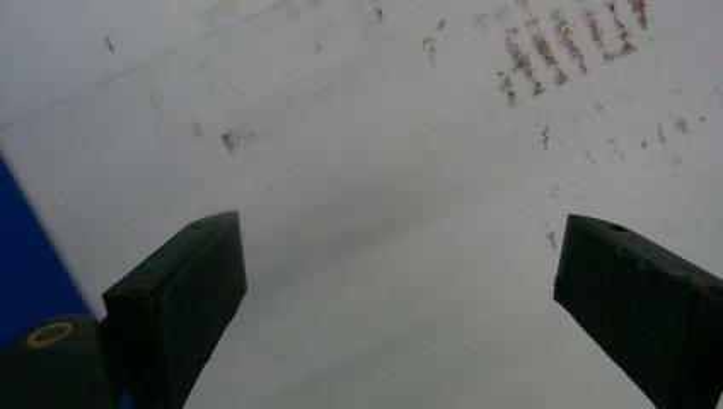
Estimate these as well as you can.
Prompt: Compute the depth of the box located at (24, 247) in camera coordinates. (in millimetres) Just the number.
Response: 142

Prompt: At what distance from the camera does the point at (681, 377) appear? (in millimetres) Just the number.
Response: 63

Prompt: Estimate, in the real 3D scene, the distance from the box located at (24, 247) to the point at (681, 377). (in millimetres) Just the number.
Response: 201

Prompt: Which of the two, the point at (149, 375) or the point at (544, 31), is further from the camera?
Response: point at (544, 31)

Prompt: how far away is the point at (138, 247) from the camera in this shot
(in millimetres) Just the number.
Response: 151

